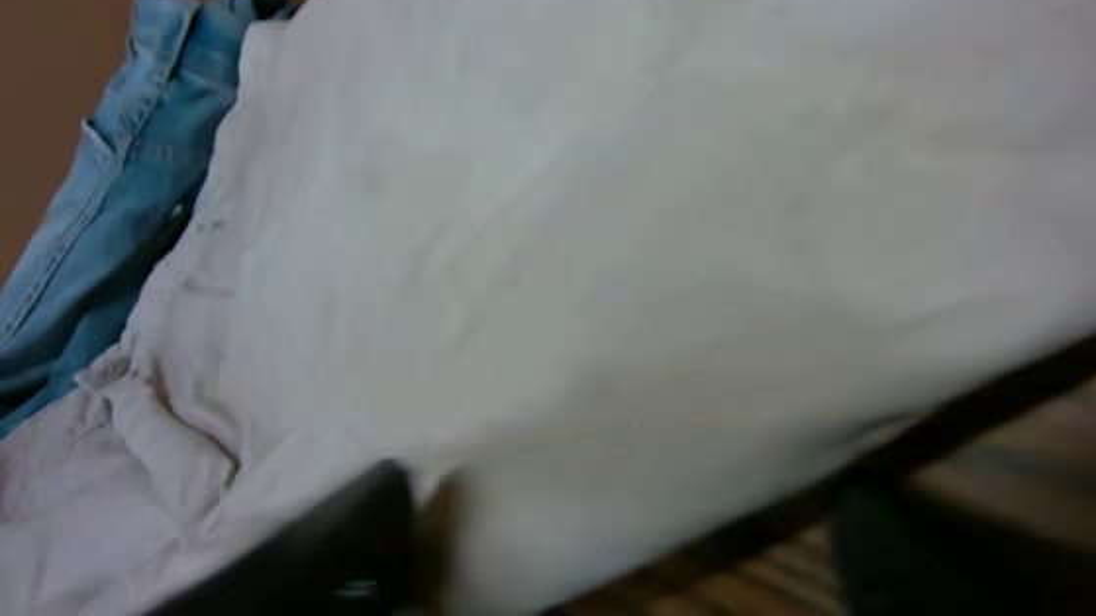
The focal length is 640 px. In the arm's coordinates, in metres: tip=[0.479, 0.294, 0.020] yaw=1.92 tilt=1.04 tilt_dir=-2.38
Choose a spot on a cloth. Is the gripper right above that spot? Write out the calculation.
Cloth: pixel (120, 210)
Spot straight below the gripper: (685, 507)
Gap right in the picture ≈ -0.351 m
Gap up in the picture ≈ 0.176 m
Picture right, in the arm's axes = (cos(yaw), sin(yaw)) = (cos(1.92), sin(1.92)) = (-0.342, 0.940)
Picture up, in the arm's axes = (-sin(yaw), cos(yaw)) = (-0.940, -0.342)
Move = gap right * picture right + gap up * picture up = -0.351 * (-0.342, 0.940) + 0.176 * (-0.940, -0.342) = (-0.045, -0.390) m
Target = tip + move = (0.479, 0.294) + (-0.045, -0.390) = (0.434, -0.096) m
Length of the move = sqrt((-0.045)^2 + (-0.390)^2) = 0.393 m
Lined up (within 0.02 m)? 0.393 >= 0.02, so no
